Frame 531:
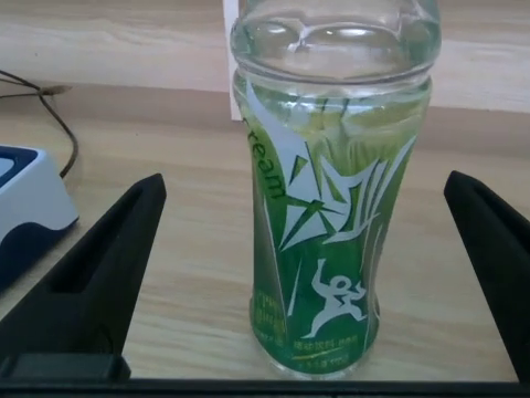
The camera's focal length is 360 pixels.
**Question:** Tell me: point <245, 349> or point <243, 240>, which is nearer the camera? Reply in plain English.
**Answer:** Comparing point <245, 349> with point <243, 240>, the nearer to the camera is point <245, 349>.

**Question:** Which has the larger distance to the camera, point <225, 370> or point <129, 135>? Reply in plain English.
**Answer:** Looking at point <225, 370> and point <129, 135>, the one further back is point <129, 135>.

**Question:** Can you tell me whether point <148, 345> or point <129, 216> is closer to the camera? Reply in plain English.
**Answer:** Comparing point <148, 345> and point <129, 216>, the smaller distance from the camera belongs to point <129, 216>.

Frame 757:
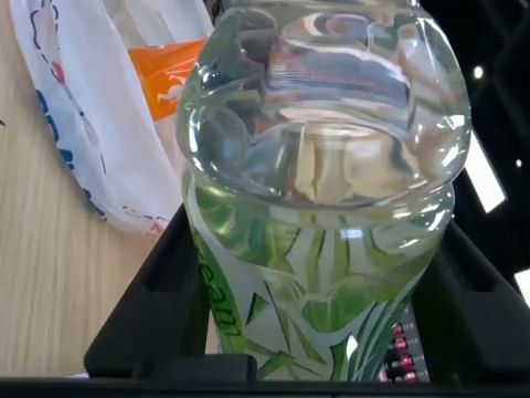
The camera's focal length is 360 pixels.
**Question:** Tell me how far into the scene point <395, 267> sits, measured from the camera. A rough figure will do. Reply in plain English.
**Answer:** In camera coordinates, point <395, 267> has a depth of 0.08m.

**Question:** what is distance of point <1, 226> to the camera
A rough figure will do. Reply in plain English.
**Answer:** The camera is separated from point <1, 226> by 0.19m.

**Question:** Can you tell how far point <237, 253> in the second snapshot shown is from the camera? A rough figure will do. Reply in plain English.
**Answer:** Point <237, 253> in the second snapshot shown lies at roughly 0.08m from the camera.

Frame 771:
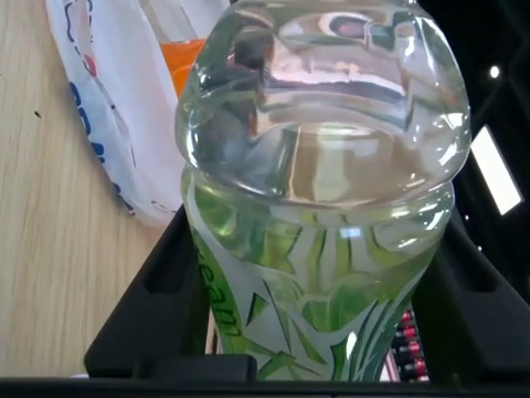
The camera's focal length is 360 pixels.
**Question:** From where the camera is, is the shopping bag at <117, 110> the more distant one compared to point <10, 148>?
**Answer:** yes

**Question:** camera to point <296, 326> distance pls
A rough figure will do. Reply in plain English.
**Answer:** Point <296, 326> has a depth from the camera of 0.08m.

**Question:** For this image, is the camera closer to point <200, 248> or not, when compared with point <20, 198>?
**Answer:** yes

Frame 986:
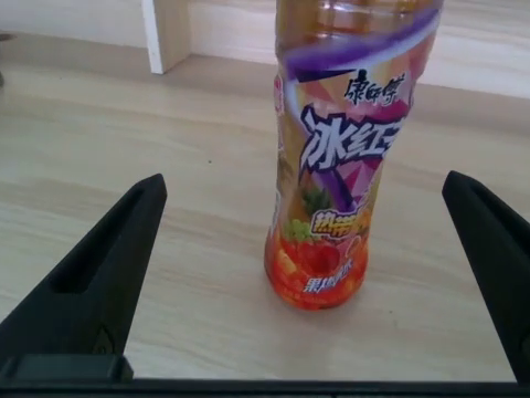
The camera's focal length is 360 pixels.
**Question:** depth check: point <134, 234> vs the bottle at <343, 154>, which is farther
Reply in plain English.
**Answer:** In terms of distance to the camera, between point <134, 234> and the bottle at <343, 154> the larger belongs to the bottle at <343, 154>.

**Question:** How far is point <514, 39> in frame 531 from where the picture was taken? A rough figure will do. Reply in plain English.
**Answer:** In camera coordinates, point <514, 39> in frame 531 has a depth of 0.41m.

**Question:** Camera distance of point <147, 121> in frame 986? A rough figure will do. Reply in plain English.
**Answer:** As far as I can tell, point <147, 121> in frame 986 is 0.41m from the camera.

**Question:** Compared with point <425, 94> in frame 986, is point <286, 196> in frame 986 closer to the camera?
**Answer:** yes

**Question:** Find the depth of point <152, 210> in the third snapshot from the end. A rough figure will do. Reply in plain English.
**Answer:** The range from the camera to point <152, 210> in the third snapshot from the end is 0.28m.

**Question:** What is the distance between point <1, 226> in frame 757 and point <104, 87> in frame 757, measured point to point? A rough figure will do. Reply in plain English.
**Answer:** A string stretched from point <1, 226> in frame 757 to point <104, 87> in frame 757 would measure 0.10m.

